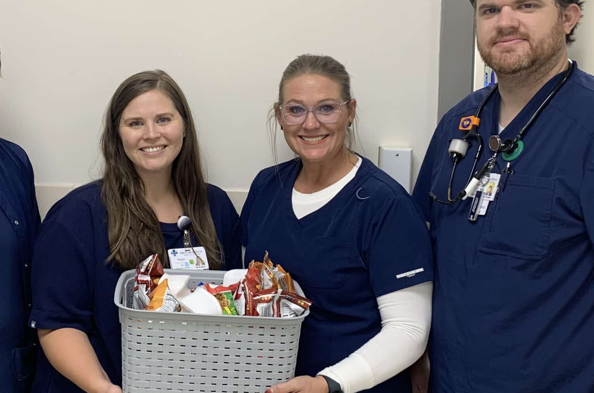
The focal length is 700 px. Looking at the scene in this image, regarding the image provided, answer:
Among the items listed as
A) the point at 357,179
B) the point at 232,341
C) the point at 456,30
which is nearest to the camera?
the point at 232,341

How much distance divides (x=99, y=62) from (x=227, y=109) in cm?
38

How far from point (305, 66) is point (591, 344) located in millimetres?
846

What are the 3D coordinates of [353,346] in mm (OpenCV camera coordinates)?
(127, 341, 1570)

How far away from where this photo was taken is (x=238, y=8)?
1.94 m

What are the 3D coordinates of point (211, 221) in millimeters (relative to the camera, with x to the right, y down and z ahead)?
(-214, 63, 1721)

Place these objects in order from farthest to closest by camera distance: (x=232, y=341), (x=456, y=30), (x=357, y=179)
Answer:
1. (x=456, y=30)
2. (x=357, y=179)
3. (x=232, y=341)

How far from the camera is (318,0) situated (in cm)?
193

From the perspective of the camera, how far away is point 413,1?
1.94 meters

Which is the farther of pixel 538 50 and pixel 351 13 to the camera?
pixel 351 13

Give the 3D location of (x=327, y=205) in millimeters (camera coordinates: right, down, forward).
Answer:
(69, 20, 1591)

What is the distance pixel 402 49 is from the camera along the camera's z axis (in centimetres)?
195

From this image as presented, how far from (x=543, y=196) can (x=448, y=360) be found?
0.41 meters

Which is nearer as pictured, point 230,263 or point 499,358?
point 499,358

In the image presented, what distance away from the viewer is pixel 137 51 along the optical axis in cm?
194

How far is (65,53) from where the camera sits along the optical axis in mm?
1936

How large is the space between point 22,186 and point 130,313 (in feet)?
2.13

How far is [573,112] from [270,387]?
0.81 m

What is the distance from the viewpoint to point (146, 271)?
1436mm

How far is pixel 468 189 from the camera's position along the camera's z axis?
58.6 inches

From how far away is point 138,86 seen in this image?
1.64m

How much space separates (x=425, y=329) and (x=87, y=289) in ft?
2.50

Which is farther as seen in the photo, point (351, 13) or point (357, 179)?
point (351, 13)
